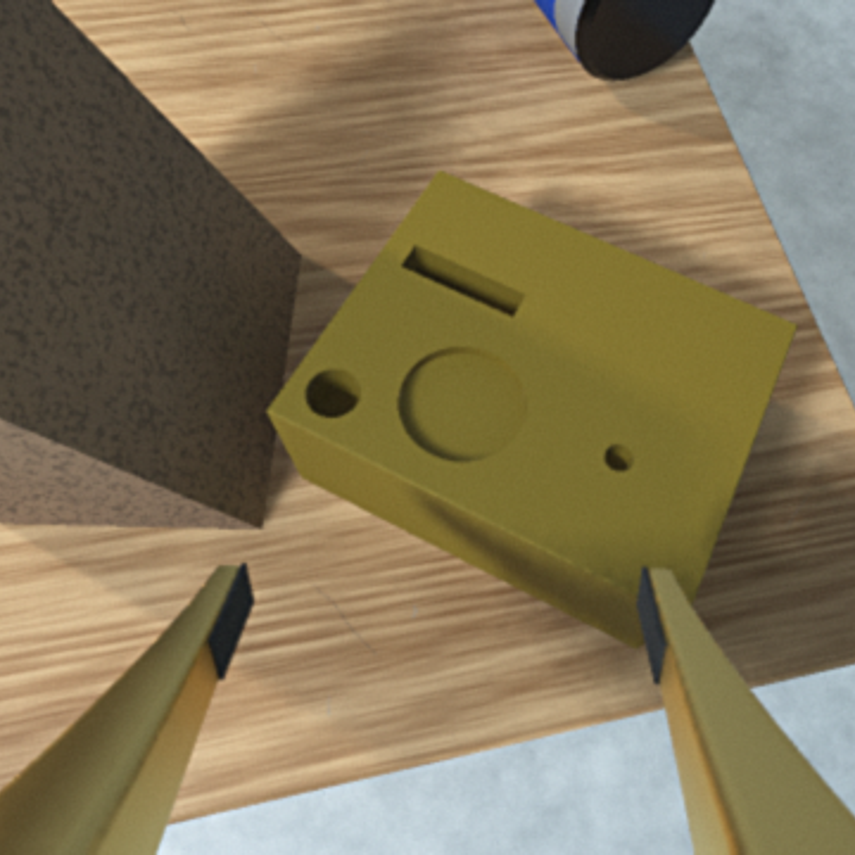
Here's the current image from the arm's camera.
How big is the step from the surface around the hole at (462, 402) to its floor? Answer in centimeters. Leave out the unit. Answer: 0.4
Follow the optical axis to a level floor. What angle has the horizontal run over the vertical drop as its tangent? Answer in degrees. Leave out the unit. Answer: 24
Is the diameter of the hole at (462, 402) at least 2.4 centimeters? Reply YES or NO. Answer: YES.
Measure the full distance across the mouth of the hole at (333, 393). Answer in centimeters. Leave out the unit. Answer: 1.6
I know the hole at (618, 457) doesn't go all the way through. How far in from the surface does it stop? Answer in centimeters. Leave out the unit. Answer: 0.8
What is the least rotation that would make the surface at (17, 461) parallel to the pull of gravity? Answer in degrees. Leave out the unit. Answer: 0
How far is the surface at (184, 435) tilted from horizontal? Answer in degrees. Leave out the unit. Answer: 66
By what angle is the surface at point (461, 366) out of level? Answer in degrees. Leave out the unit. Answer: 2
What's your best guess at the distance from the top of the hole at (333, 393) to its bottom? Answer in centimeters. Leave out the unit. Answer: 1.5
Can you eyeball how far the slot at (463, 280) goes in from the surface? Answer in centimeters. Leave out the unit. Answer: 1.5
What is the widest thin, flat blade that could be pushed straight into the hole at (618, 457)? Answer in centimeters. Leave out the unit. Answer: 0.8
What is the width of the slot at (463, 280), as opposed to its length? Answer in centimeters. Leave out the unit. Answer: 1.0
